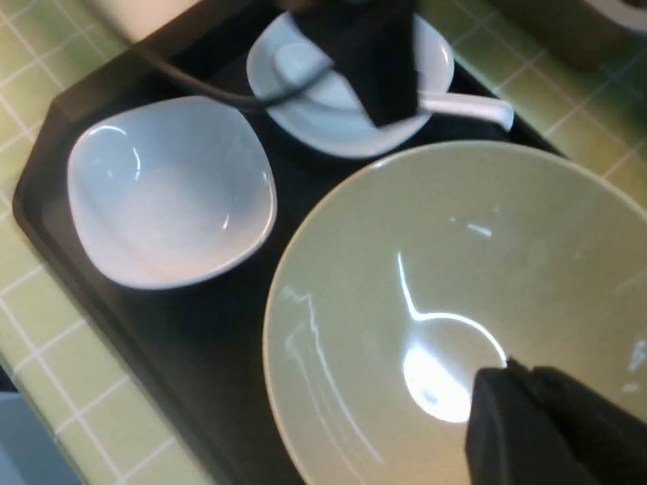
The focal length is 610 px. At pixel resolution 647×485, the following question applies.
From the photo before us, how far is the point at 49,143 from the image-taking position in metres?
0.377

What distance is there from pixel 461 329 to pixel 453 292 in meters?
0.023

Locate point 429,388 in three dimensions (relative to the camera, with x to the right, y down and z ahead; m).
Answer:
(0.062, 0.086, 0.364)

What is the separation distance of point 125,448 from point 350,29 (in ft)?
0.863

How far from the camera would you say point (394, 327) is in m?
0.368

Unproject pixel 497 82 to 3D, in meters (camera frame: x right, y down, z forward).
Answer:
(0.119, -0.110, 0.434)

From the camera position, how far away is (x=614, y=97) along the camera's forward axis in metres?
0.436

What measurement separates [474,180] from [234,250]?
144 mm

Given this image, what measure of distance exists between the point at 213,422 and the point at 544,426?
0.286 meters

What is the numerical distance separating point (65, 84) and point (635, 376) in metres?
0.408

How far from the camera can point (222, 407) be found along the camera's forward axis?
0.357 m

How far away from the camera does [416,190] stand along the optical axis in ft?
1.165

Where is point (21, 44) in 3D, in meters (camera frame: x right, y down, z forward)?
(-0.223, -0.147, 0.443)

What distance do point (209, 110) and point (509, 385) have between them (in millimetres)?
308

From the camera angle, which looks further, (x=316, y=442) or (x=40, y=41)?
(x=40, y=41)

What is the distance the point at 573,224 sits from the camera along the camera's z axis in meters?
0.348

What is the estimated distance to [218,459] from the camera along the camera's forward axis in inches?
13.75

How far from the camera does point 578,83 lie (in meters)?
0.437

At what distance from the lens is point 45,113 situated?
1.391 ft
